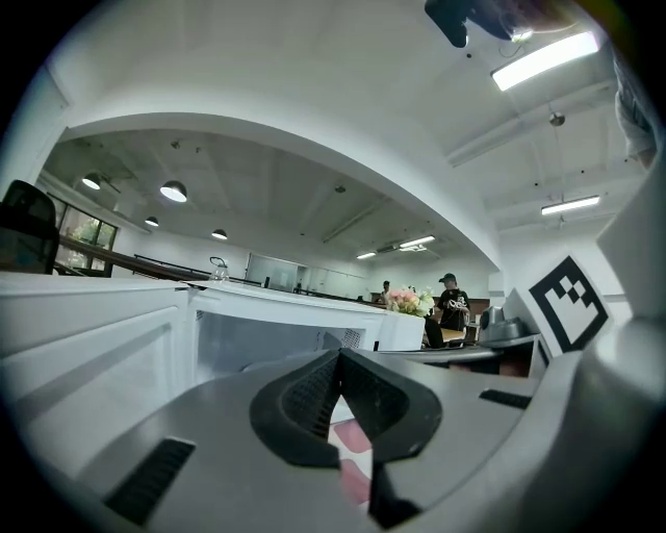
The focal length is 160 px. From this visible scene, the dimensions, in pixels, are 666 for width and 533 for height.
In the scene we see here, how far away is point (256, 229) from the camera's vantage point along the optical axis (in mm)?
4329

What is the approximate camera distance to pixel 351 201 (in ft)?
10.521

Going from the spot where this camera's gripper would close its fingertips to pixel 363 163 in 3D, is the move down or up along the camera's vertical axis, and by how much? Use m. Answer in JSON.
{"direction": "up", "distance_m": 0.974}

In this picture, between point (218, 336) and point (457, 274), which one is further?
point (457, 274)

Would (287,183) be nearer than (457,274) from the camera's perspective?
Yes

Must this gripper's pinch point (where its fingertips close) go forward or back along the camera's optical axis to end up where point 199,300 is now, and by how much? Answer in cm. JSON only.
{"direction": "forward", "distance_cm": 5.2}

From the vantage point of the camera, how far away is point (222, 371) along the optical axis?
27.1cm

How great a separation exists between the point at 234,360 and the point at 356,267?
15.714 feet

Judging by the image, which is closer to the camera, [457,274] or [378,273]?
[457,274]

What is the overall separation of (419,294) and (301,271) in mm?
4281

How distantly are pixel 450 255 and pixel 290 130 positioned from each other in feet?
16.329

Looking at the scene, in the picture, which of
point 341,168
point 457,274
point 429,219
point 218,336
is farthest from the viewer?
point 457,274

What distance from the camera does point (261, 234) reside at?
4382mm

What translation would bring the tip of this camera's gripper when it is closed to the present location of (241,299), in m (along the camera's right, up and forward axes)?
(-0.132, 0.013, 0.079)

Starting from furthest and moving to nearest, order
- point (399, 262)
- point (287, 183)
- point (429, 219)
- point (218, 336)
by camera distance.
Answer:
point (399, 262)
point (287, 183)
point (429, 219)
point (218, 336)

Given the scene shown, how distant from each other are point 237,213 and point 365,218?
3696 millimetres

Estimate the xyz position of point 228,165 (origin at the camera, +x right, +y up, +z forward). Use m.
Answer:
(-2.028, 1.979, 2.327)

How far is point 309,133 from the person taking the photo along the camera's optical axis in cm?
103.2

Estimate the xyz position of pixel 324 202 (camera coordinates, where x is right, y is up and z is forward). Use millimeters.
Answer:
(-242, 1480, 3338)

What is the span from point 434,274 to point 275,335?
5.046 metres

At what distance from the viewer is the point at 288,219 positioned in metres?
4.135

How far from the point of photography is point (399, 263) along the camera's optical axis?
5.001 meters

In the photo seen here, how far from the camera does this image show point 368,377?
71mm

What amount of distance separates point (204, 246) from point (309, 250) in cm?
326.4

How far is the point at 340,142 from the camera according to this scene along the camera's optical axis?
3.764 ft

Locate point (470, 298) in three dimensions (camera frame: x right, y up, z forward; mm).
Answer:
(3628, -791, 3390)

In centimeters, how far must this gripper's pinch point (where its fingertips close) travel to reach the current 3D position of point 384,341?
21.3
